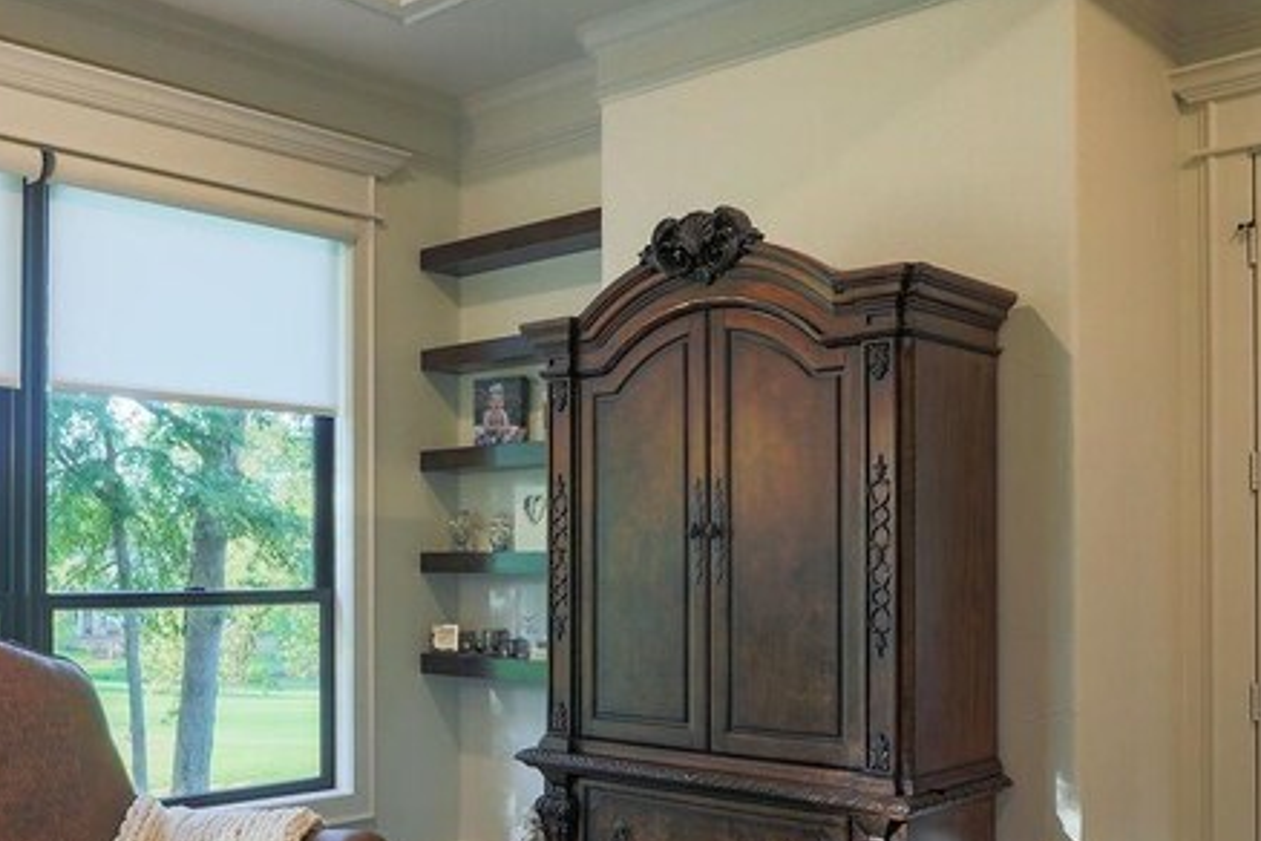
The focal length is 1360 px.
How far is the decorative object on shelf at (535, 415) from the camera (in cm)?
462.5
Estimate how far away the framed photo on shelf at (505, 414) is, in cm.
469.3
